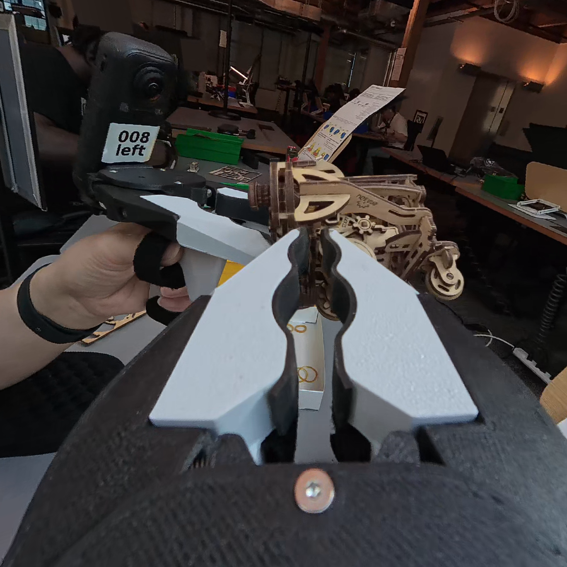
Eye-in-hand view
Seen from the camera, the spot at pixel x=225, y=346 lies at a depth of 8.3 cm.
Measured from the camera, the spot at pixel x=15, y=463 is 36.6 cm away.
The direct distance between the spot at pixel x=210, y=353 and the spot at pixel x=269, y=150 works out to 188.8 cm.
